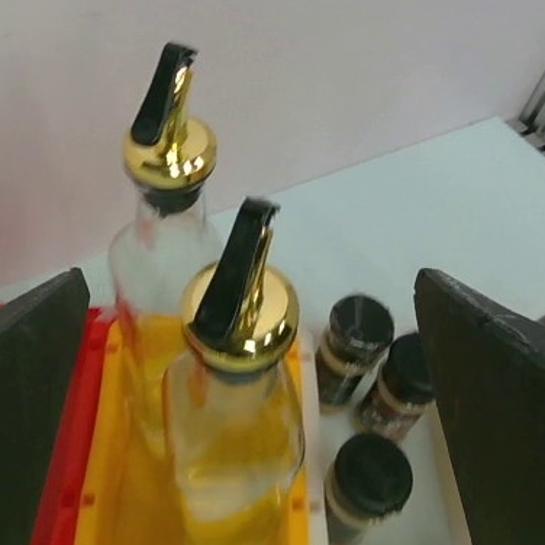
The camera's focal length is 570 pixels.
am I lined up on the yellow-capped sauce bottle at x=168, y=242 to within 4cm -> No
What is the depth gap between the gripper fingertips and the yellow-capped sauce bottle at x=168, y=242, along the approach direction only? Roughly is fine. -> Still 0.06m.
